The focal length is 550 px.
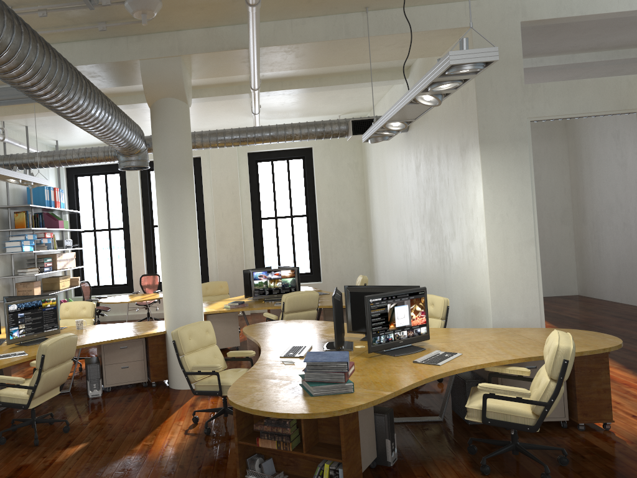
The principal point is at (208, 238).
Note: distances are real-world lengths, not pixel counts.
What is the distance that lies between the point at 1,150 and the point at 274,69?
613 cm

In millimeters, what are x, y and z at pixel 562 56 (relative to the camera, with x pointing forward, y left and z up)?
(8840, -5678, 2926)

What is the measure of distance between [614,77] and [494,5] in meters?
1.56

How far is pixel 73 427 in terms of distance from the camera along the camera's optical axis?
5836 mm

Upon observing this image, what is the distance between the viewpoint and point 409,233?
9647 millimetres

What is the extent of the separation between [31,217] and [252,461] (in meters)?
8.25

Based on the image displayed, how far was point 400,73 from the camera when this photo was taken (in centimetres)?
907

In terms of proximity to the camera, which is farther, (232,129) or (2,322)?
(2,322)

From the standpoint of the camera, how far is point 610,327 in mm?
9040

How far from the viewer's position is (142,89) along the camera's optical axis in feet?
30.1

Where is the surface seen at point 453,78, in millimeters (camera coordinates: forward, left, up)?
(3821, -1700, 1114)

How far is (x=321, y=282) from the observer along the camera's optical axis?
13507 mm

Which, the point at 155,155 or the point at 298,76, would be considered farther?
the point at 298,76

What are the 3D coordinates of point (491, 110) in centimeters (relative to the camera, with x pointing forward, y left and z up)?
(638, -328, 149)

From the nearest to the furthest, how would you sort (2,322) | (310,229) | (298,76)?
(298,76)
(2,322)
(310,229)

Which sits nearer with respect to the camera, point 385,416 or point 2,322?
point 385,416

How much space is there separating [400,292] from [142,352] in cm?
356

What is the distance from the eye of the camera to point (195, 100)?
9.53m

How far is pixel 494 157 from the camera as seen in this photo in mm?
6379

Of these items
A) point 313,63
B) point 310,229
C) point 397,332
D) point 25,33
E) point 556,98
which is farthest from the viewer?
point 310,229

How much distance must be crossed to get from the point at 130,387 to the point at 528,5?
6679mm

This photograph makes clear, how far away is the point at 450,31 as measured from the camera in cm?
651

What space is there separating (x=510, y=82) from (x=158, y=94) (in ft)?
13.6
